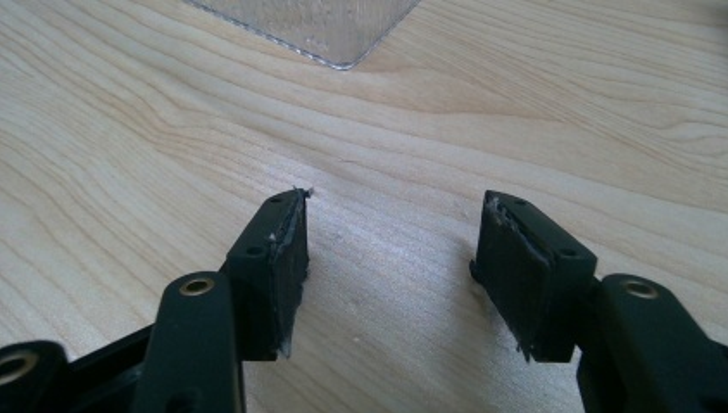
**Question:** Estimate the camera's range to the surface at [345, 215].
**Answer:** Approx. 11.7 cm.

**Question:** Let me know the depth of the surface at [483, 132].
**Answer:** Approx. 13.4 cm.

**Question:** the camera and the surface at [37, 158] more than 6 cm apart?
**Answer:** Yes.

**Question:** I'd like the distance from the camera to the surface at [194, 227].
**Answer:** Approx. 11.5 cm.

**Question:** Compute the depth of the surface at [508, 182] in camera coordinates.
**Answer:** Approx. 12.3 cm.

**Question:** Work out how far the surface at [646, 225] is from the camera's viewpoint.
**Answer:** Approx. 11.6 cm.

